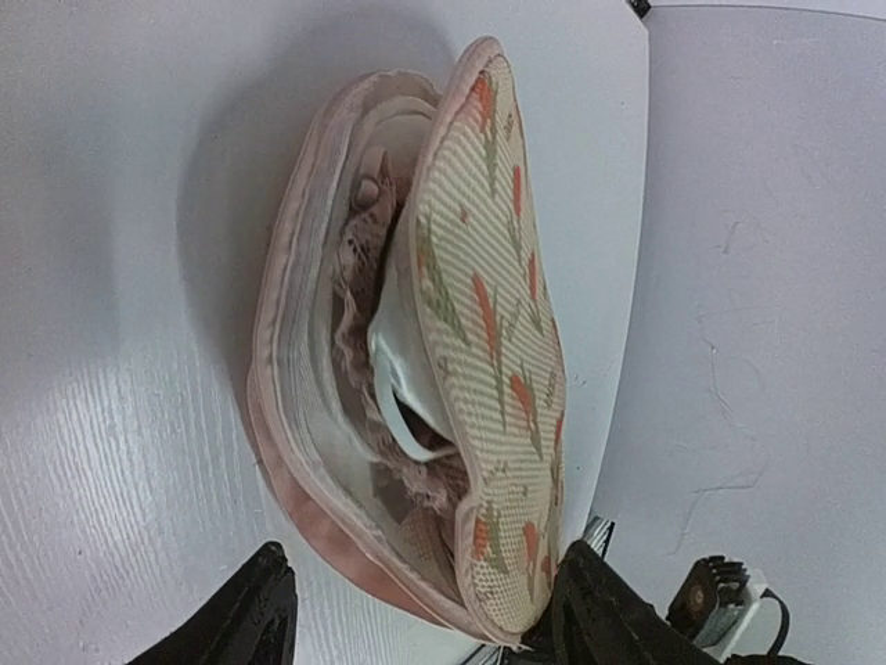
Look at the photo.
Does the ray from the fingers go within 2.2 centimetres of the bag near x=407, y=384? yes
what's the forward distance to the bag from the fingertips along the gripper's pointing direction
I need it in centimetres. 6.3 centimetres
